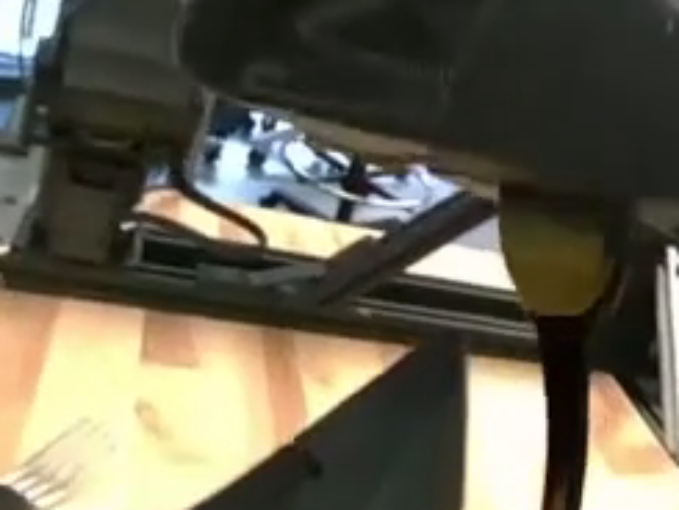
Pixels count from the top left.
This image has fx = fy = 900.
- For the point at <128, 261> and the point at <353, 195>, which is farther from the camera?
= point at <353, 195>
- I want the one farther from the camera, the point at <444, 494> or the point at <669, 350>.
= point at <669, 350>
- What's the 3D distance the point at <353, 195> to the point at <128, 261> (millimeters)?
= 2268
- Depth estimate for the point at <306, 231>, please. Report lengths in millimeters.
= 701
